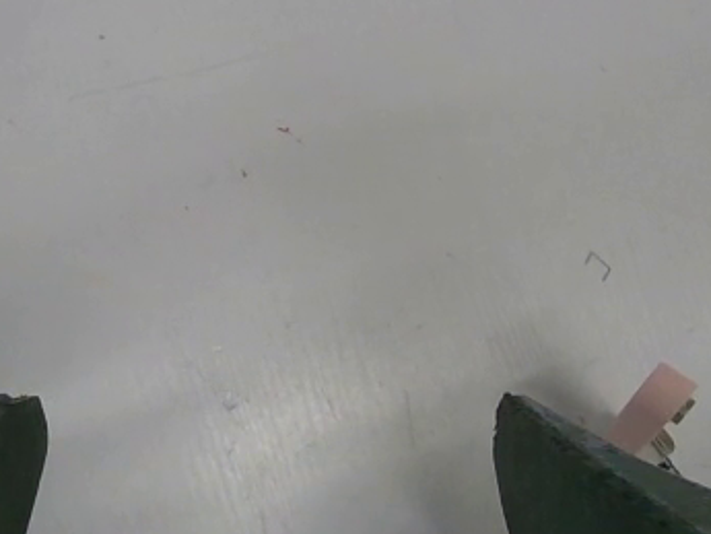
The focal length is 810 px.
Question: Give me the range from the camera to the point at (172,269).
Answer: 32.4 cm

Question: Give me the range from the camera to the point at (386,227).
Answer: 36.1 cm

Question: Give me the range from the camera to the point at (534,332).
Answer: 37.7 cm

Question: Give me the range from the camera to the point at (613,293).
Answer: 39.6 cm

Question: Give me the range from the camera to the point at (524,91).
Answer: 40.2 cm

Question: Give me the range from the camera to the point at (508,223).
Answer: 38.4 cm

